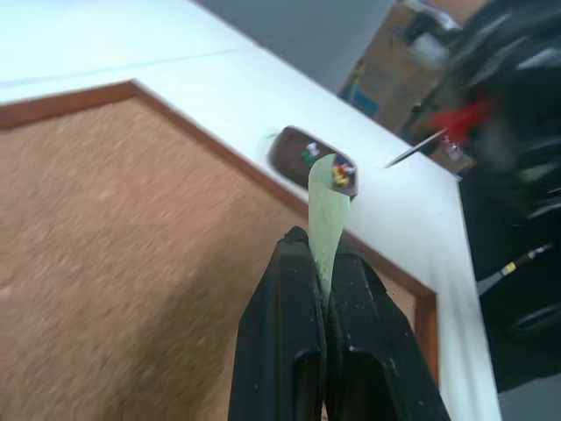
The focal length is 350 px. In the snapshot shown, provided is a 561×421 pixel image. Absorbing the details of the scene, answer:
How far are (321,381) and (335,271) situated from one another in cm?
2.1

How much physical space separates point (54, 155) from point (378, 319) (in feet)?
0.649

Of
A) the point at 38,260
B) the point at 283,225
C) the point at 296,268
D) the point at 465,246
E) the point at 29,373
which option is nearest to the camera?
the point at 296,268

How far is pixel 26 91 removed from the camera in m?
0.236

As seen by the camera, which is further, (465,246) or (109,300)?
(465,246)

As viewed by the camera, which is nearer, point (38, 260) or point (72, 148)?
point (38, 260)

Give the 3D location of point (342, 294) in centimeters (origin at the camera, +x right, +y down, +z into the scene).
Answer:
(1.2, 1.6, 6.6)

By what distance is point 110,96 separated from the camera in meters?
0.256

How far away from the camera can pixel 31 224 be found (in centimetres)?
15.4

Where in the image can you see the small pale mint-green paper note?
(327, 219)

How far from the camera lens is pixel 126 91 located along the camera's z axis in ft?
0.875

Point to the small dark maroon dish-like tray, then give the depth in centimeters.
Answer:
[289, 151], 33.7 centimeters

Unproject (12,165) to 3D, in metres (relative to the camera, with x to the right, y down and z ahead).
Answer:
(-0.134, -0.024, 0.172)

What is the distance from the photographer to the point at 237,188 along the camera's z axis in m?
0.247

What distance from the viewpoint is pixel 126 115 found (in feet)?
0.817

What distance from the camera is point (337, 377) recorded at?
0.060 meters

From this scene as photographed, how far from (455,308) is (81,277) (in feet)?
0.936

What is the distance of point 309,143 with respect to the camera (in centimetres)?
36.7

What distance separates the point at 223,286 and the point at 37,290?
3.18 inches
